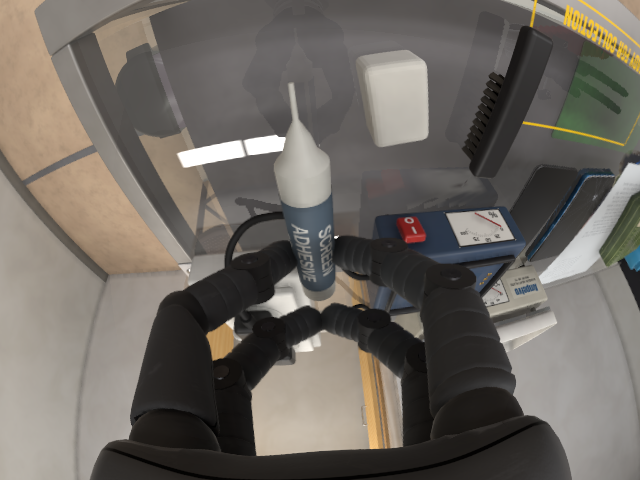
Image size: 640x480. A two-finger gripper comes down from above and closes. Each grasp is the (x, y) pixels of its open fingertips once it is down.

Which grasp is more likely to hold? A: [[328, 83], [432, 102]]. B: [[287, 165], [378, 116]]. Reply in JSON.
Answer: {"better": "A", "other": "finger_hits_object"}

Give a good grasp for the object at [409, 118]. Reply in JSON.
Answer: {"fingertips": [[334, 116], [435, 67]]}

